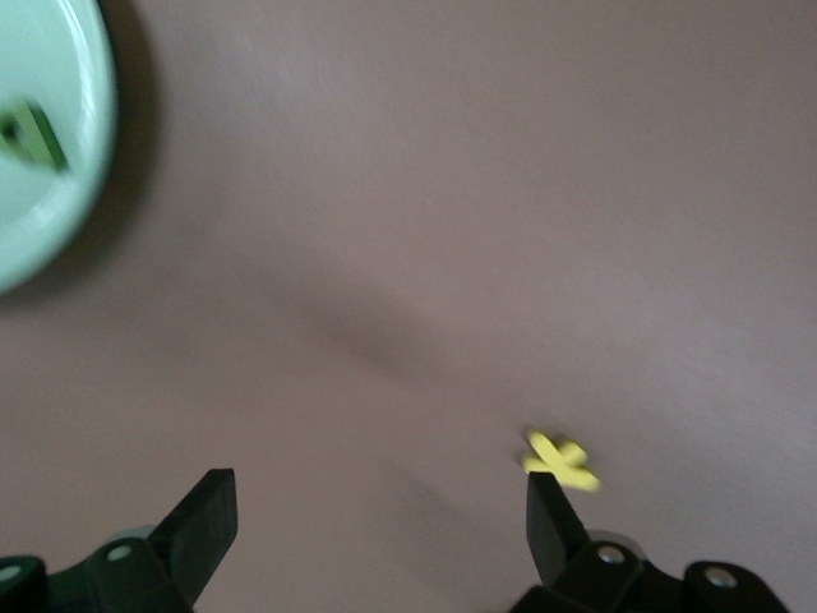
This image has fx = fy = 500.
Prompt: How far is the round pale green plate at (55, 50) laterally from where the fingertips are?
A) 15.2cm to the right B) 15.2cm to the left
Response: B) 15.2cm to the left

Prompt: How much farther forward along the approach axis is the round pale green plate than the fingertips?
A) 14.1cm B) 7.5cm C) 4.0cm
Response: B) 7.5cm

Prompt: Relative to the claw's center line in the wrist camera, how far up or down is the round pale green plate?
A) 17.5cm down B) 17.5cm up
Response: B) 17.5cm up

